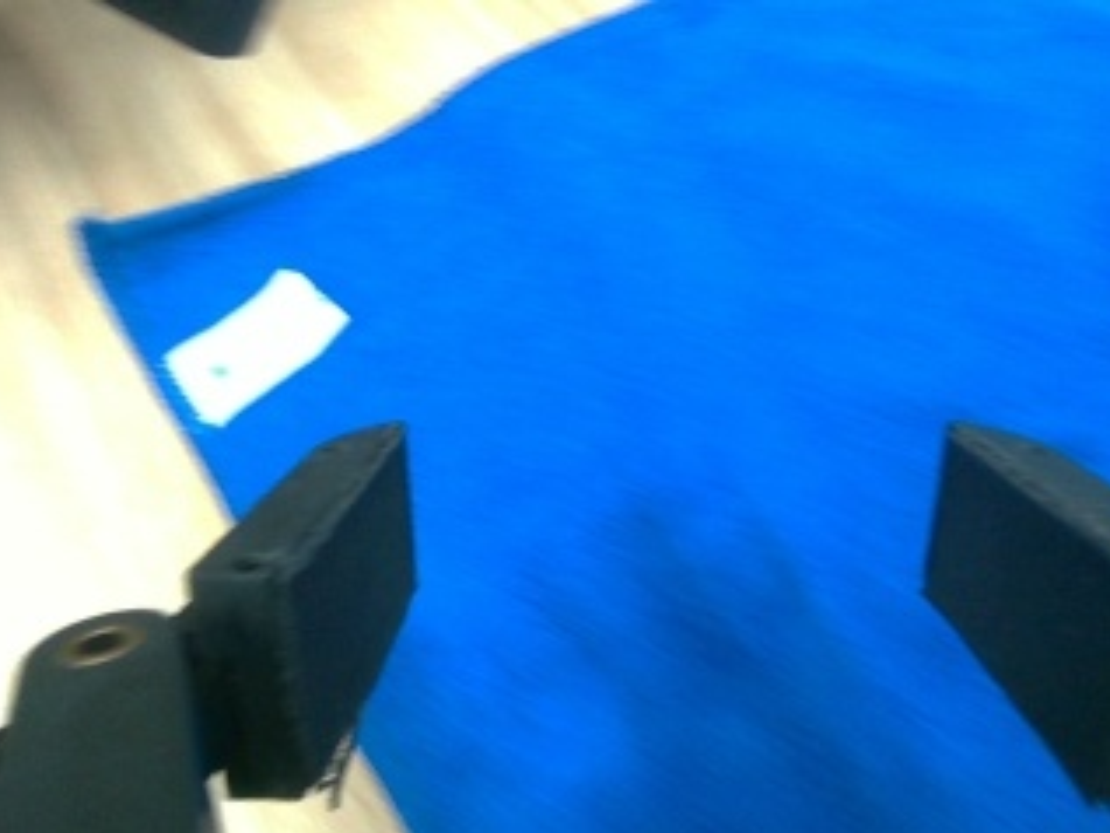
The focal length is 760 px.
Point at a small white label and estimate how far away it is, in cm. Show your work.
Pixel: (271, 337)
Edge pixels: (187, 396), (321, 295)
Size in the image = sqrt((321 - 187)**2 + (396 - 295)**2) = 168 px
Real size ~ 3.7 cm
Depth = focal length * real size / size in the image = 760 * 3.7 / 168 = 16.7 cm
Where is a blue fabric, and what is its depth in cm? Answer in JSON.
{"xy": [786, 229], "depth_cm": 18.2}
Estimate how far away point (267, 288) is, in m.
0.179
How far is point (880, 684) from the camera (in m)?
0.134
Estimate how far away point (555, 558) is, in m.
0.146
